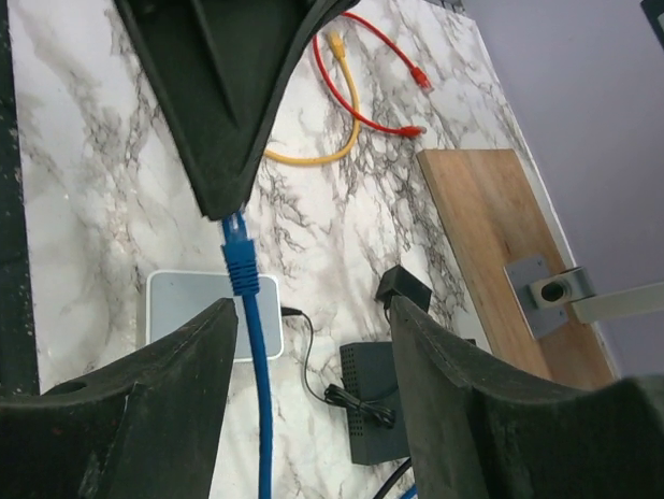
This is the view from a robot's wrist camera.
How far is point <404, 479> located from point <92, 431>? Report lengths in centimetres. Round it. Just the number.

38

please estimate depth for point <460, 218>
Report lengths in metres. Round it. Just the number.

0.53

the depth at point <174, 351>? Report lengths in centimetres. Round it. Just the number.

10

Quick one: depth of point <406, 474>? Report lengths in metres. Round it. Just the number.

0.38

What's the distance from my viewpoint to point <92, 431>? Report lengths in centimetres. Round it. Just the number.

6

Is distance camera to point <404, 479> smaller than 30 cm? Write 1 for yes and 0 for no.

0

